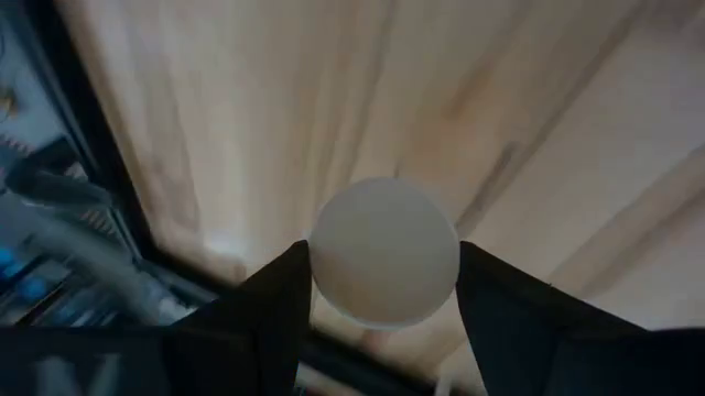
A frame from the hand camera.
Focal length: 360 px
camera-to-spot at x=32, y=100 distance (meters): 0.219
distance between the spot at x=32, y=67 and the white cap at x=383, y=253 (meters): 0.230
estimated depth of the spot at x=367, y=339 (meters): 0.331
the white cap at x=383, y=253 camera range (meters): 0.102
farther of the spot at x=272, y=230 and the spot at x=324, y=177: spot at x=272, y=230
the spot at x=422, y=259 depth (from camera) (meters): 0.102
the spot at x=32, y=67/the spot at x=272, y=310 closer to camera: spot at x=272, y=310
